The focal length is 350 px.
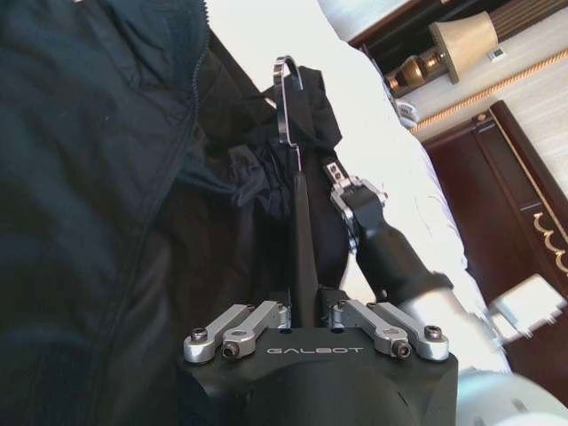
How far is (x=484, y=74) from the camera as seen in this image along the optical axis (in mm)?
2442

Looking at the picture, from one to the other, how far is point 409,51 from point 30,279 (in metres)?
3.924

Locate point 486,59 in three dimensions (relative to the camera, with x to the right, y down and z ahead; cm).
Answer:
(144.2, -113.0, 248.7)

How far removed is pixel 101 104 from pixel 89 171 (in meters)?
0.062

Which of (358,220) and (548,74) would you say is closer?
(358,220)

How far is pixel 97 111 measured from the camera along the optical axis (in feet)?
0.908

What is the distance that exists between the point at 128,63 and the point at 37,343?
0.230 metres

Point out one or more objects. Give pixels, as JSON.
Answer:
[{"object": "hook", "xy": [281, 106]}, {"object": "clothes hanger", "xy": [298, 222]}]

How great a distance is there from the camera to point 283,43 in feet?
2.556

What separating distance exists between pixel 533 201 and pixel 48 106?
216.3 centimetres

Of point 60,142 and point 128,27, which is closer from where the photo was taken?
point 60,142

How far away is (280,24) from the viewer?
0.830 meters

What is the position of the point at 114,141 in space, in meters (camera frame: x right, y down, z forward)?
(-0.139, -0.062, 0.283)

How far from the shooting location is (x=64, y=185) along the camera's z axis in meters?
0.239

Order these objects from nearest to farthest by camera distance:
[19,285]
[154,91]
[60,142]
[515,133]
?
[19,285] → [60,142] → [154,91] → [515,133]

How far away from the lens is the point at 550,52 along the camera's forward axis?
2.219 meters

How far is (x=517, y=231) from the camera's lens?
1.813 m

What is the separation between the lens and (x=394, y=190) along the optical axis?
1.106 m
